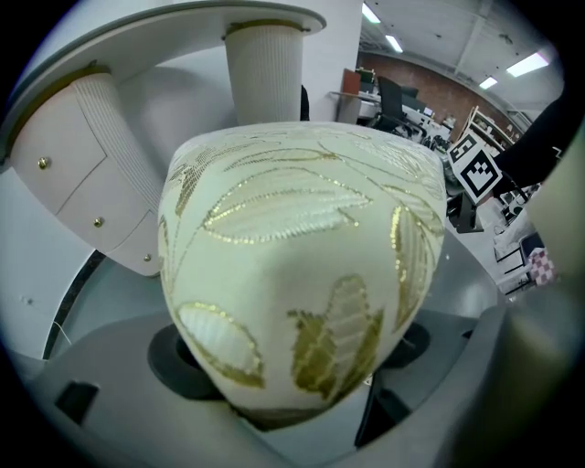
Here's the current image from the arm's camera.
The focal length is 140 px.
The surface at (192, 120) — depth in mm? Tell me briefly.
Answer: 724 millimeters, roughly.
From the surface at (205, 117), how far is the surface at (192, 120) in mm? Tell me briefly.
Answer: 103 millimeters
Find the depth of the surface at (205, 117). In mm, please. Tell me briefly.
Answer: 751 millimeters from the camera.
